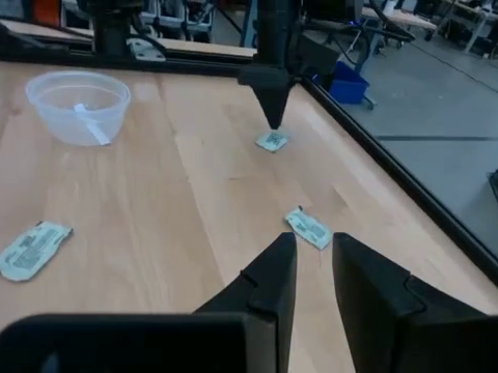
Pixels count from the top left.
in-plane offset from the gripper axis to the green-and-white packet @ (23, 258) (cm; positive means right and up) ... -21.5, -9.0
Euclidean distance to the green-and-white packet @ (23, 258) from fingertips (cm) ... 26.7
